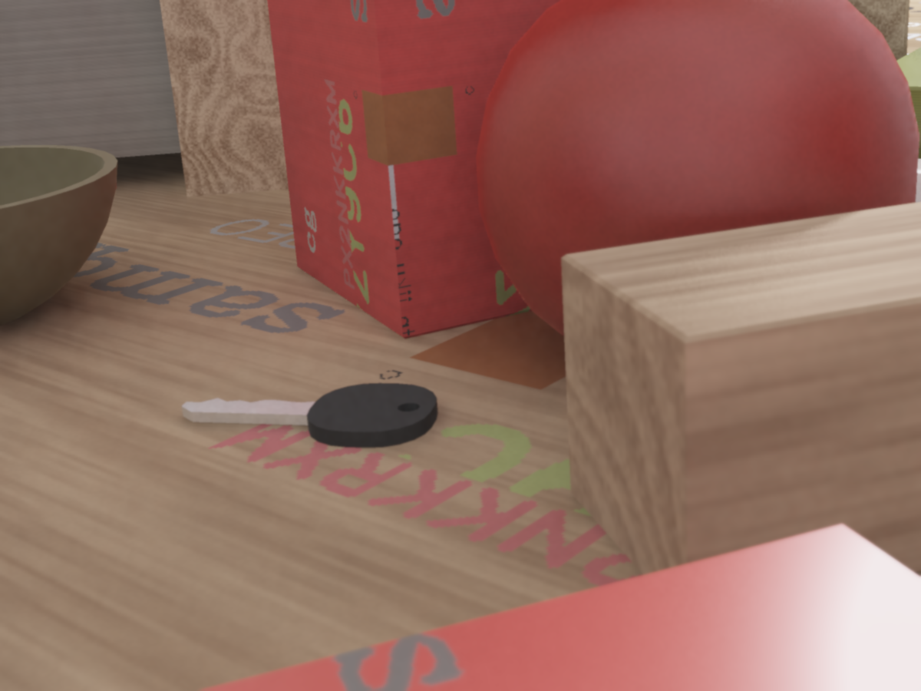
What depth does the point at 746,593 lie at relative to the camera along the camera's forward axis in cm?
11.9

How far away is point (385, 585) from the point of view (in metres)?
0.18

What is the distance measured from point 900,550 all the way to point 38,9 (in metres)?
0.34

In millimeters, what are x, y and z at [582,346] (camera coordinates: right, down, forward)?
(17, 0, 184)

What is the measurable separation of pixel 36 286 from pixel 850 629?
8.78 inches

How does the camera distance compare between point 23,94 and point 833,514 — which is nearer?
point 833,514

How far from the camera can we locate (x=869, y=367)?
15.8 centimetres

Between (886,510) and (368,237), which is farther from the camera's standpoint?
(368,237)

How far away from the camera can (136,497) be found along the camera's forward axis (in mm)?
209

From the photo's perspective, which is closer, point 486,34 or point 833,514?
point 833,514

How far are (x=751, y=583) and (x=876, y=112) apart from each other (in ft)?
0.38

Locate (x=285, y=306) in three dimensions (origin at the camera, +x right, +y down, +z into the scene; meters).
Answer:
(-0.041, -0.009, 0.300)

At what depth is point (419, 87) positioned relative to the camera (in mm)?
258

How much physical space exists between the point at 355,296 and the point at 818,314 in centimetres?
15.5

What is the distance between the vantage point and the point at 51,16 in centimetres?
41.6

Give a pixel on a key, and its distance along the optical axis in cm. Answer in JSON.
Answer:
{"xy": [337, 414], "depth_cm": 22.9}

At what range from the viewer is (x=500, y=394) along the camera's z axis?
0.789 ft

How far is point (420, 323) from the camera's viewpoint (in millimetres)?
273
